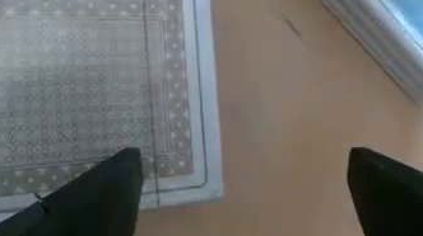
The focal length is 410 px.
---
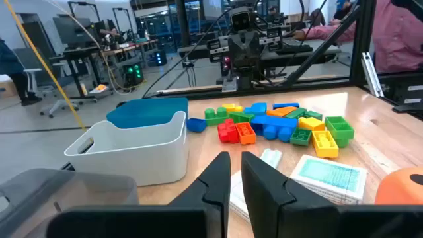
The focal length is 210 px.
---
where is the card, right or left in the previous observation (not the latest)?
left

